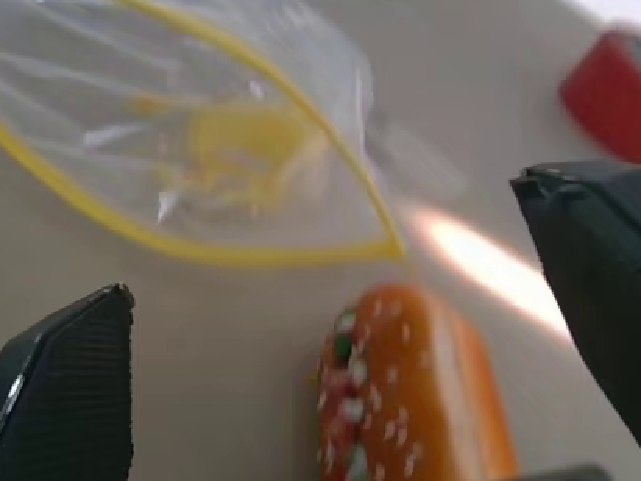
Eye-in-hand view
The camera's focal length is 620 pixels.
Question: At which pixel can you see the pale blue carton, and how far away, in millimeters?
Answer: I'd need a view that shows the pale blue carton, and this one doesn't.

